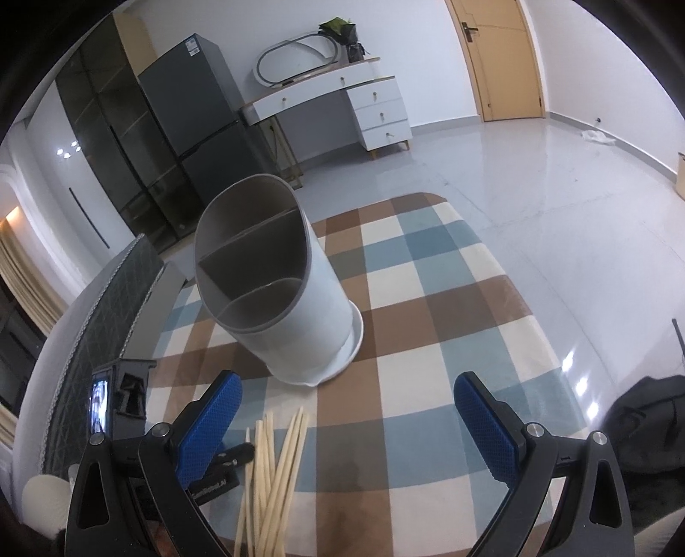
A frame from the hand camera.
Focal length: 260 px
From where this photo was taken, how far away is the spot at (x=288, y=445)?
The range from the camera to the spot at (x=288, y=445) is 21.6 centimetres.
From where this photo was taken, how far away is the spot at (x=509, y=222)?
The range from the camera to the spot at (x=509, y=222) is 83.8 centimetres.
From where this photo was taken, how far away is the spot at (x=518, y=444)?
The range from the camera to the spot at (x=518, y=444) is 5.7 centimetres.
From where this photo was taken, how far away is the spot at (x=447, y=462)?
The range from the camera to the spot at (x=447, y=462) is 16.7 centimetres.
